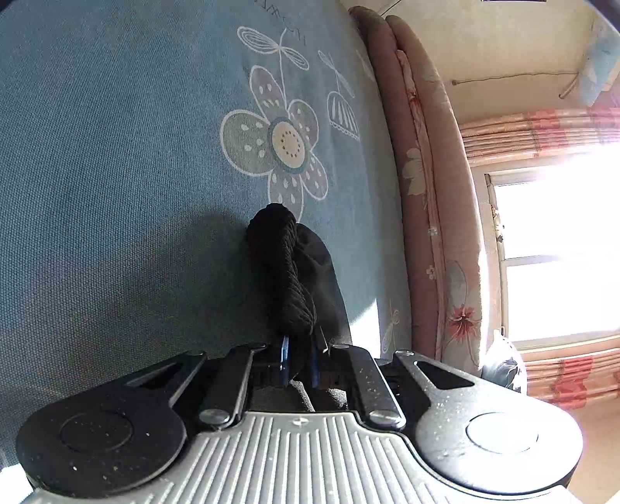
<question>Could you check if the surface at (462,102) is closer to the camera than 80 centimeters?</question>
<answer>no</answer>
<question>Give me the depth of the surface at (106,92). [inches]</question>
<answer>The camera sees the surface at (106,92) at a depth of 4.8 inches.</answer>
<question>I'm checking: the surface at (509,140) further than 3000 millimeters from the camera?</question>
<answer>no</answer>
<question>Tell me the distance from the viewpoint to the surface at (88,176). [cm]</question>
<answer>In camera coordinates, the surface at (88,176) has a depth of 12.0 centimeters.</answer>
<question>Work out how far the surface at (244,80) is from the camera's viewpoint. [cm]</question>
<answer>Relative to the camera, the surface at (244,80) sits at a depth of 23.2 centimeters.</answer>
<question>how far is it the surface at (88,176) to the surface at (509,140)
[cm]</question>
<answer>The surface at (88,176) and the surface at (509,140) sit about 253.2 centimeters from each other.</answer>
